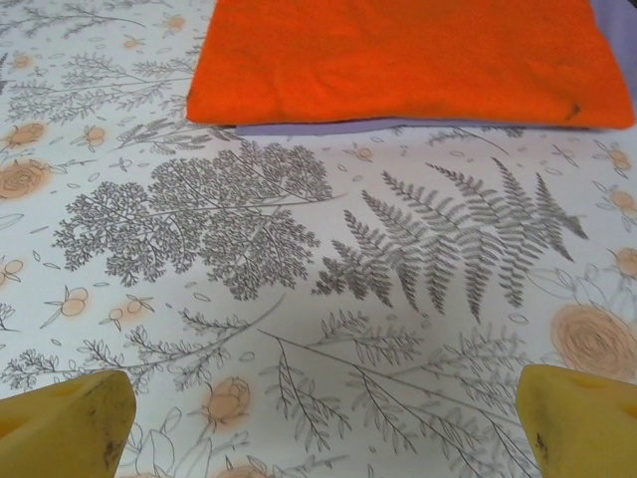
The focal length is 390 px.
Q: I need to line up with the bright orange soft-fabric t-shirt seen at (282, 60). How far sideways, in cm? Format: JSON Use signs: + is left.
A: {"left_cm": 2.3}
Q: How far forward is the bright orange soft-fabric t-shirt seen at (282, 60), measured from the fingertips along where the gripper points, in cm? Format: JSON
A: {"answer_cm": 18.8}
